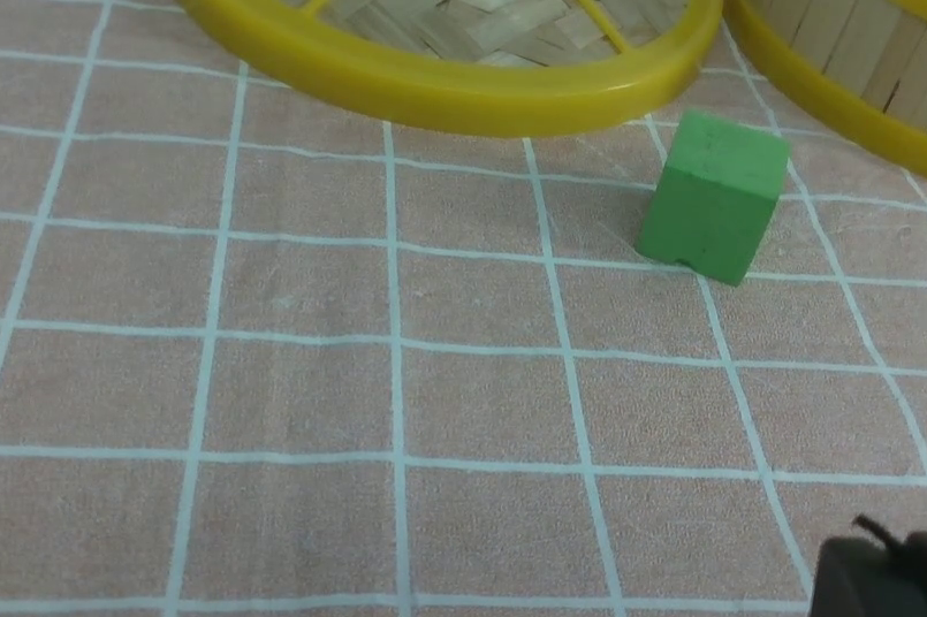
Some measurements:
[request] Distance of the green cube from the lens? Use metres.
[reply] 0.300 metres
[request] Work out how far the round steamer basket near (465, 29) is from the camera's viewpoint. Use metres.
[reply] 0.353 metres
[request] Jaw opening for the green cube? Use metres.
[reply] 0.034 metres
